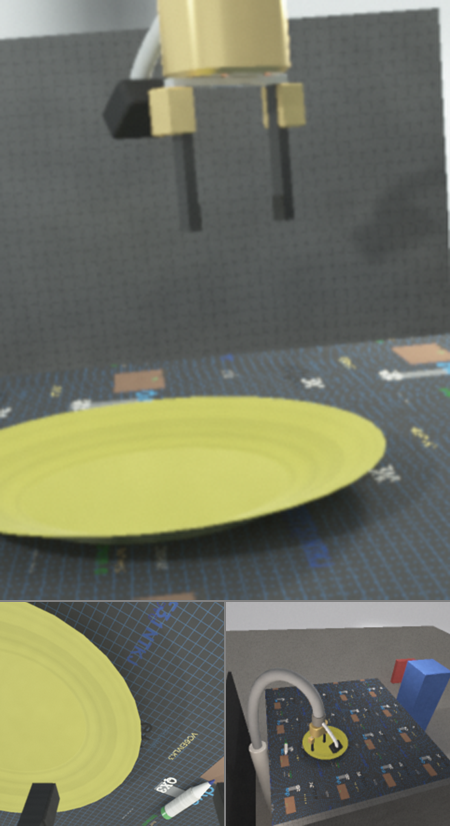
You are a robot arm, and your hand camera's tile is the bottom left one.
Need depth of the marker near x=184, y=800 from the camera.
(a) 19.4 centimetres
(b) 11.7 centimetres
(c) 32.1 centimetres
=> c
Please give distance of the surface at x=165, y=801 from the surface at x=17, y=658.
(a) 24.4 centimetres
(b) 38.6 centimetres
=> a
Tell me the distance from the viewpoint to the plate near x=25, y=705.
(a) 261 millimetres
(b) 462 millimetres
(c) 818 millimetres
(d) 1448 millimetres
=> a
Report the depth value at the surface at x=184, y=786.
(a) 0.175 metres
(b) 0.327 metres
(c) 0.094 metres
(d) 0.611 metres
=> b
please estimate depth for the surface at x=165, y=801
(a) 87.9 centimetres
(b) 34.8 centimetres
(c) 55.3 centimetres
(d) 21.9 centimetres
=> b
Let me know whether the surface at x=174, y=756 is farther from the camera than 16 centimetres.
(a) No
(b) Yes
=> b
